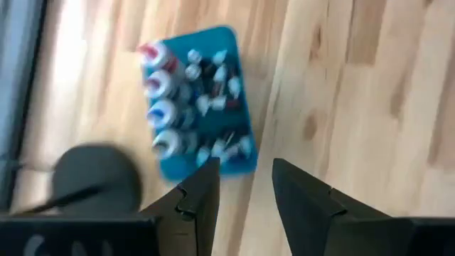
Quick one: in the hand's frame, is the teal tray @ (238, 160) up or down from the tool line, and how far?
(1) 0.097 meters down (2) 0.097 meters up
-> 1
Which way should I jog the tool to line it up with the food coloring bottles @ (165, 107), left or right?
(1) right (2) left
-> 2
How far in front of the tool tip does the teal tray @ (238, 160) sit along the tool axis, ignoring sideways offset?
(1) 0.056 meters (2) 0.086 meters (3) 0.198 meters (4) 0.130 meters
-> 3
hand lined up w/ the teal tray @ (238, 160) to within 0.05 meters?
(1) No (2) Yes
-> 1
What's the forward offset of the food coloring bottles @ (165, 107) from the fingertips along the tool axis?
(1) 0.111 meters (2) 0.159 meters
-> 2
